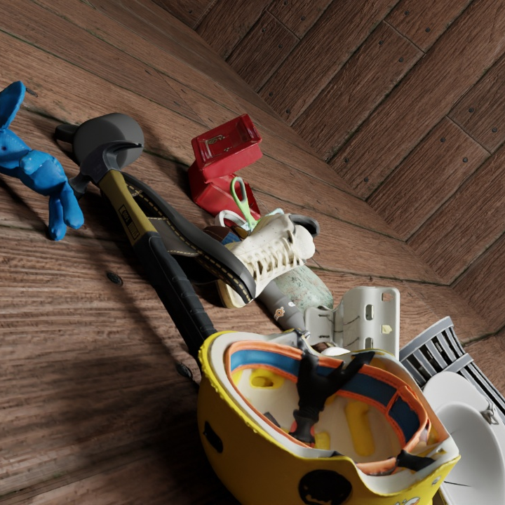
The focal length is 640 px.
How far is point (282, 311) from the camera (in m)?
0.936
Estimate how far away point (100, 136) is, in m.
0.870
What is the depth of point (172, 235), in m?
0.753
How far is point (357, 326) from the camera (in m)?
0.929
